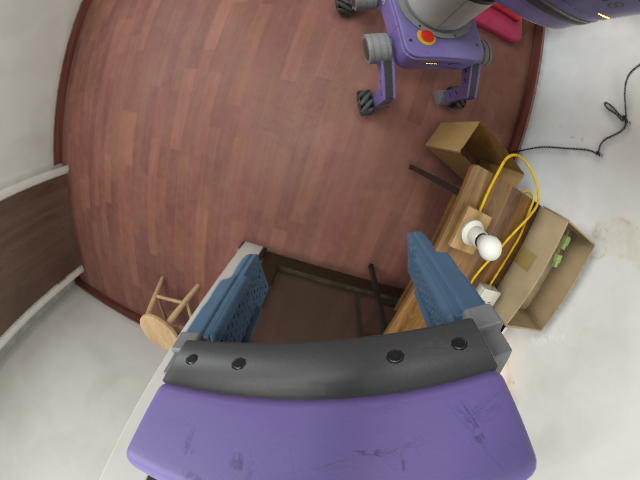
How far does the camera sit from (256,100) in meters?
0.826

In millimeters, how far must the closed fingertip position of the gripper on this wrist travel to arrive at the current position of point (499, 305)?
612

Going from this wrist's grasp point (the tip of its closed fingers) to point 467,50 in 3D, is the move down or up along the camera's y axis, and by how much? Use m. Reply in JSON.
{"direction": "up", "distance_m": 0.480}

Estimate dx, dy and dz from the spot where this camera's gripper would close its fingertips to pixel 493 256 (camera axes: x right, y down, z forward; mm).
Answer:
(319, 17, 221)

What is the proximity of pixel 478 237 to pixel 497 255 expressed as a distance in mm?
61

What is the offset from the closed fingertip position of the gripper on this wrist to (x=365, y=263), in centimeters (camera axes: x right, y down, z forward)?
(20.2, 9.4, 94.9)

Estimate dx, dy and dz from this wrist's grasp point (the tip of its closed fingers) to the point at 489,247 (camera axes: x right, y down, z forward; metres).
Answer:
(0.308, 0.000, 0.221)

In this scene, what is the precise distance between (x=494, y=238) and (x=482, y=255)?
4.1 centimetres

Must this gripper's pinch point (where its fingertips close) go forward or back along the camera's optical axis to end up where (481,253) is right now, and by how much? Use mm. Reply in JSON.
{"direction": "forward", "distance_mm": 240}

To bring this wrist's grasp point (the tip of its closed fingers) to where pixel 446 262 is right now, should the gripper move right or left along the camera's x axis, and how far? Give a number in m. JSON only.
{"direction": "right", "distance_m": 0.051}

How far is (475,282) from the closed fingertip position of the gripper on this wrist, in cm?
56.3

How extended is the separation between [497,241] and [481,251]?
0.038 m

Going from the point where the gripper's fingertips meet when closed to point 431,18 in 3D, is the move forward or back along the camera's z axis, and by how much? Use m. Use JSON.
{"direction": "forward", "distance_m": 0.175}

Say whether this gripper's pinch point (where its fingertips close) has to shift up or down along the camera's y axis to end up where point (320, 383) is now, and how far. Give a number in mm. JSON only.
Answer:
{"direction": "down", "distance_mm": 20}

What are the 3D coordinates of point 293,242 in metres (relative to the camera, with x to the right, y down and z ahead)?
(-0.119, 0.011, 1.079)

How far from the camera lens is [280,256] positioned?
108.7 cm

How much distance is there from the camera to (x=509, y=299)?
47.7 cm

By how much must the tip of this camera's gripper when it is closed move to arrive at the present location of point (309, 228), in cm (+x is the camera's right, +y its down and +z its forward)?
(-5.4, -6.4, 89.3)

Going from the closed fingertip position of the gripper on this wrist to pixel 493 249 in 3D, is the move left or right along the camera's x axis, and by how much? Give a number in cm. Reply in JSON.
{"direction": "right", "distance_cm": 31.5}

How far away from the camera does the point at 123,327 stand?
4.175 feet
